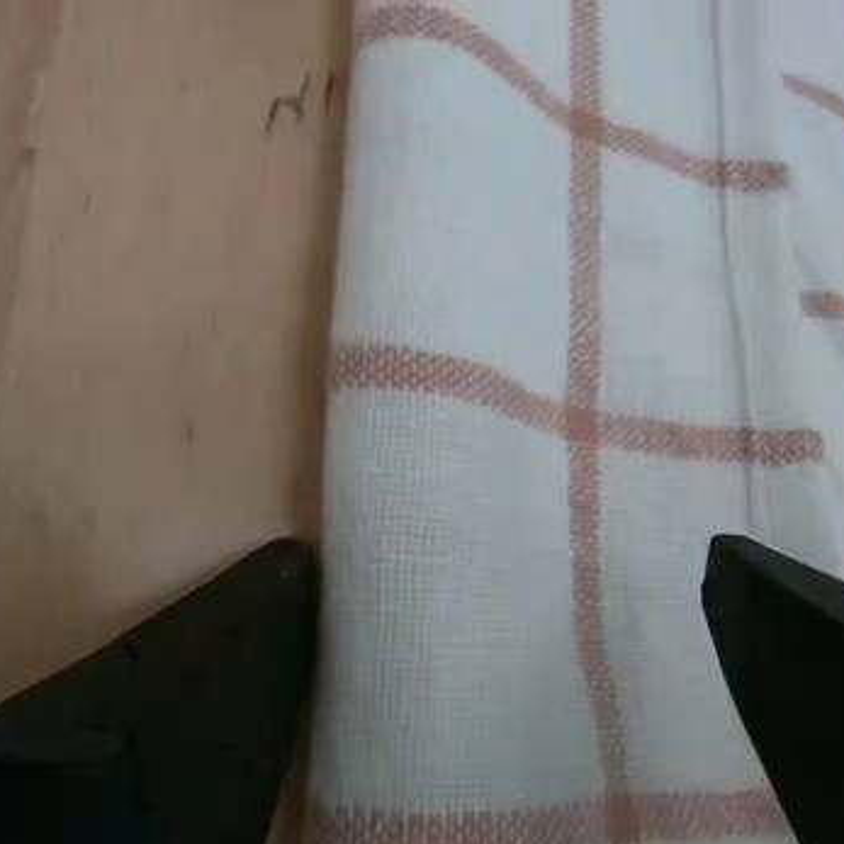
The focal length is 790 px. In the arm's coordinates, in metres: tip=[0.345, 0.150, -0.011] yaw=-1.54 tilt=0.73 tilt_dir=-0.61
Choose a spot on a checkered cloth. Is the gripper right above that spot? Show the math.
Checkered cloth: pixel (784, 278)
Spot straight below the gripper: (525, 575)
Offset right in the image ~ 0.062 m
Offset up in the image ~ 0.058 m
Image right, in the arm's axes = (cos(yaw), sin(yaw)) = (cos(-1.54), sin(-1.54)) = (0.031, -1.000)
Image up, in the arm's axes = (-sin(yaw), cos(yaw)) = (1.000, 0.031)
Move = offset right * image right + offset up * image up = 0.062 * (0.031, -1.000) + 0.058 * (1.000, 0.031) = (0.060, -0.060) m
Target = tip + move = (0.345, 0.150) + (0.060, -0.060) = (0.405, 0.090) m
Length of the move = sqrt(0.060**2 + (-0.060)**2) = 0.085 m
Lined up (within 0.02 m)? 0.085 >= 0.02, so no
